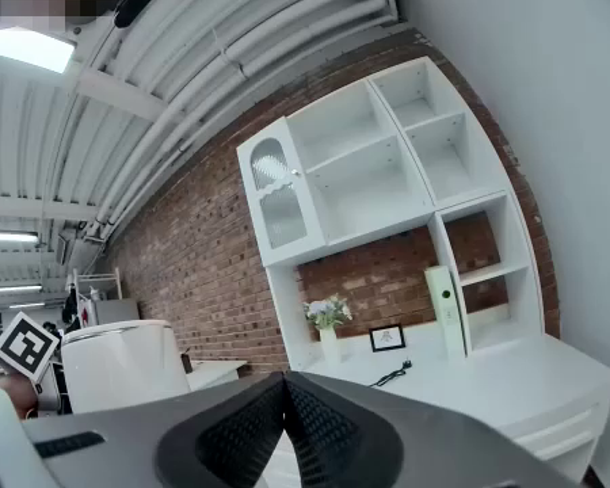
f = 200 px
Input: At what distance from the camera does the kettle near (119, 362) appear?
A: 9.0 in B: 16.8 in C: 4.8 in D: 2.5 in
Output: C
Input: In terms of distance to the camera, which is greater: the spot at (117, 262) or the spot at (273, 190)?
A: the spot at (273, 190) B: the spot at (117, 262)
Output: B
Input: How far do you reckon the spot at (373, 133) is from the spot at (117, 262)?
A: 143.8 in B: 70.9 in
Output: A
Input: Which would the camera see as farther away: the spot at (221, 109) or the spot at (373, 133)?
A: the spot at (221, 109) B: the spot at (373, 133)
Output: A
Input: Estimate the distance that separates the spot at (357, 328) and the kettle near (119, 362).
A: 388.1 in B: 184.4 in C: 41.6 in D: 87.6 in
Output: C
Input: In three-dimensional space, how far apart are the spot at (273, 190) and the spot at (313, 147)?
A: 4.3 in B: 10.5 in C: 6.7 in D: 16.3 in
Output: D
